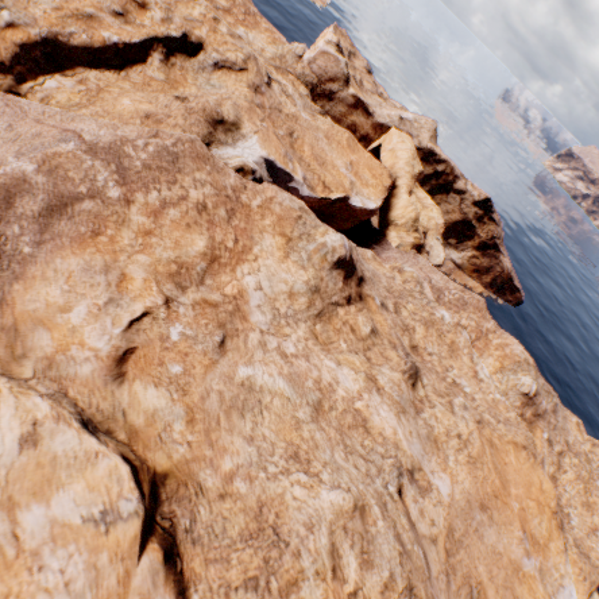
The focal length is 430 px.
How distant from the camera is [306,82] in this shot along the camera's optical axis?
55.7 meters

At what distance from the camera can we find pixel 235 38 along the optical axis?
128ft

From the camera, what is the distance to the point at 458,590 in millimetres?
20600

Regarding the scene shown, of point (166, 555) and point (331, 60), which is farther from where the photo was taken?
point (331, 60)

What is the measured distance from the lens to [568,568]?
85.4 ft

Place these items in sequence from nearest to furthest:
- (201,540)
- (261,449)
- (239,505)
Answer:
(201,540) → (239,505) → (261,449)

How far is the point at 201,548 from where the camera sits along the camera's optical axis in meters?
14.6

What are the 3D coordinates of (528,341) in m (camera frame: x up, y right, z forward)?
(-6.47, 35.94, 70.57)

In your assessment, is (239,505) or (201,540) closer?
(201,540)

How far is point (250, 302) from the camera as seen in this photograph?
22903 millimetres

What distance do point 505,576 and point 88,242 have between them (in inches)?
1020

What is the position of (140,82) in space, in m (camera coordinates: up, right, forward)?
(15.71, -11.49, 29.97)

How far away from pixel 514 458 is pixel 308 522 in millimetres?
17388

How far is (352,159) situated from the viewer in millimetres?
45557

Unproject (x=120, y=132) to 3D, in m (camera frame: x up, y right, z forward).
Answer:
(8.82, -9.43, 21.89)

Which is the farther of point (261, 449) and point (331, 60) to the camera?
point (331, 60)

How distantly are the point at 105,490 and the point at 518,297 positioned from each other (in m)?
75.0

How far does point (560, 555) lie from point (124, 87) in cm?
3994

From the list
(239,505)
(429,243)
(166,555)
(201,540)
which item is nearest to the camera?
(166,555)

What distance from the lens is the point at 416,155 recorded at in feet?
185

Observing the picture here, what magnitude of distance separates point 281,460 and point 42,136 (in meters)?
17.9

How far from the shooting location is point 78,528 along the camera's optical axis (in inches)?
478

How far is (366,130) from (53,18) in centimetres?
4142
